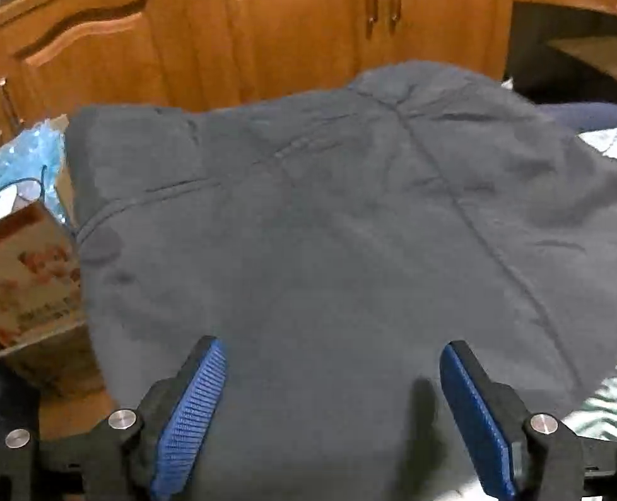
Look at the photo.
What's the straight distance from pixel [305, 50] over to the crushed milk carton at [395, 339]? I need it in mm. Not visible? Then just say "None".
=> None
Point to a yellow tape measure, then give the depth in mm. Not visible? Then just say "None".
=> None
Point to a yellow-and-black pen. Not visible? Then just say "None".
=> None
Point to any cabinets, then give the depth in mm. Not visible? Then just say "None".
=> [293, 7], 616 millimetres
